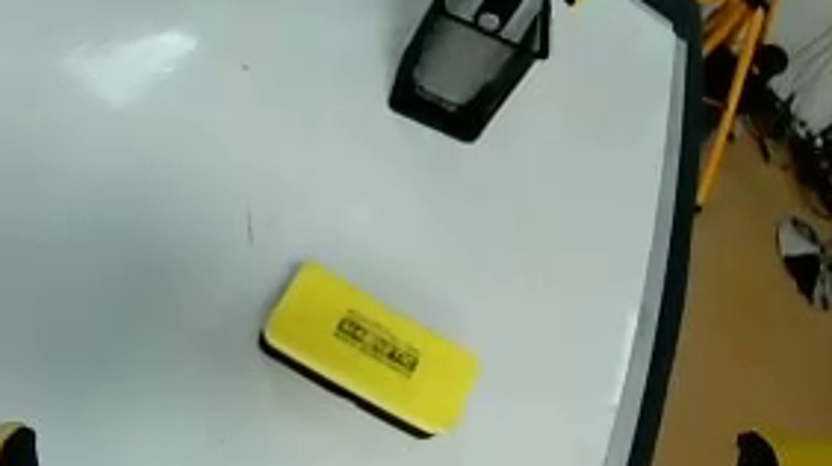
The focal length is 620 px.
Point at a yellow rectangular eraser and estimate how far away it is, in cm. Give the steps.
Location: (328, 331)
Endpoints: (280, 302), (461, 406)
Size in the image = √((461 - 280)² + (406 - 302)²) = 209 px
Real size ≈ 10.7 cm
Distance = focal length × real size / size in the image = 620 × 10.7 / 209 = 31.7 cm
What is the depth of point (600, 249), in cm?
43.6
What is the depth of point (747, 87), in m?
1.953
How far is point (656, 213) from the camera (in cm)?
48.2
